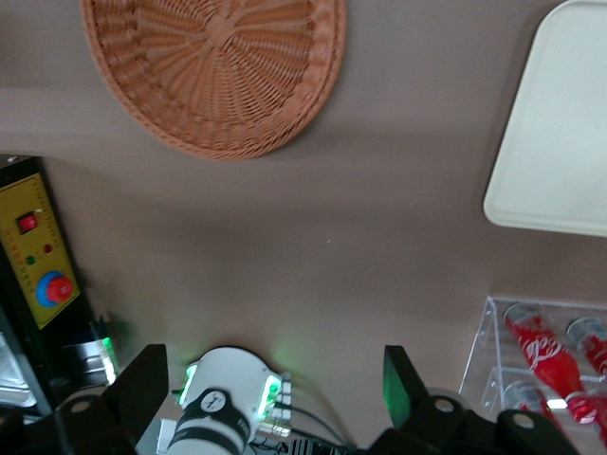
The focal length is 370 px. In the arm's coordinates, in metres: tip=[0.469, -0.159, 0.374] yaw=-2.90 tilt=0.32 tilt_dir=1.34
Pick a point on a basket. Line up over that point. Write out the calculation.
Basket: at (218, 66)
Spot straight below the gripper: (335, 151)
Gap right in the image ≈ -0.146 m
Gap up in the image ≈ 0.107 m
Image right, in the arm's axes = (cos(yaw), sin(yaw)) = (cos(-2.90), sin(-2.90)) = (-0.971, -0.239)
Image up, in the arm's axes = (-sin(yaw), cos(yaw)) = (0.239, -0.971)
Move = gap right × image right + gap up × image up = -0.146 × (-0.971, -0.239) + 0.107 × (0.239, -0.971) = (0.167, -0.069) m
New position = tip + move = (0.469, -0.159) + (0.167, -0.069) = (0.636, -0.228) m
Length of the move = √(0.167² + (-0.069)²) = 0.181 m
Already lined up (within 0.02 m)? 0.181 ≥ 0.02, so no
